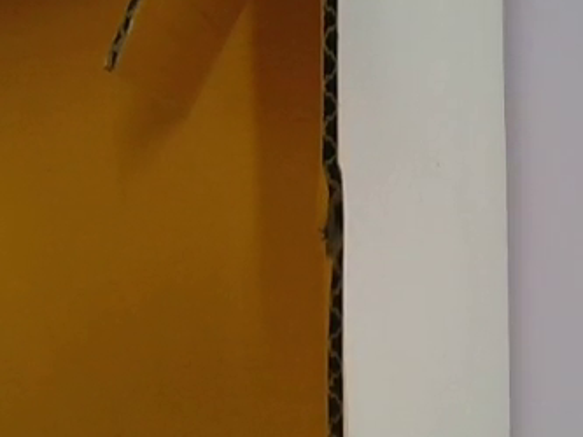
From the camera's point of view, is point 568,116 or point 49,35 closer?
point 49,35

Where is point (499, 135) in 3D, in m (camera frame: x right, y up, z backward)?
(0.141, 0.056, -0.459)

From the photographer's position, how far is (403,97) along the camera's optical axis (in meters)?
0.35

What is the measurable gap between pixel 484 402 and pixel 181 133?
0.38 meters

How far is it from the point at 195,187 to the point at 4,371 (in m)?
0.06

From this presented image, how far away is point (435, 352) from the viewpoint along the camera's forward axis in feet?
1.26

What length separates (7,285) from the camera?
0.15 m

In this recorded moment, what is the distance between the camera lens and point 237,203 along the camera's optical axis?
0.409ft

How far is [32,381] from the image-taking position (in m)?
0.14

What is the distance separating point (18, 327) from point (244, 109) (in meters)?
0.07

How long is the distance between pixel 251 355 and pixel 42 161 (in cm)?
6.1

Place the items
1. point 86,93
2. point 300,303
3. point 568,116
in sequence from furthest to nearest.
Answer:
point 568,116
point 86,93
point 300,303

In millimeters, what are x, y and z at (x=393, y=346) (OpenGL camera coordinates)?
(52, -66, -344)

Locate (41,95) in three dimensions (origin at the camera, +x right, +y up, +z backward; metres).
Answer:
(-0.051, 0.025, -0.146)

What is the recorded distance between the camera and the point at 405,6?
0.35 meters

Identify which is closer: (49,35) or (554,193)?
(49,35)

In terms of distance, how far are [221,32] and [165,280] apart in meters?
0.05

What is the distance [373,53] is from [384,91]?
1.9 centimetres

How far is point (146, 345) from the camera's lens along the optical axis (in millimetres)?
133

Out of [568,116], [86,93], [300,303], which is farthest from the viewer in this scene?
[568,116]

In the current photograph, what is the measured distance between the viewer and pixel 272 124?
0.400ft

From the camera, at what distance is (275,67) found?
12.1 cm
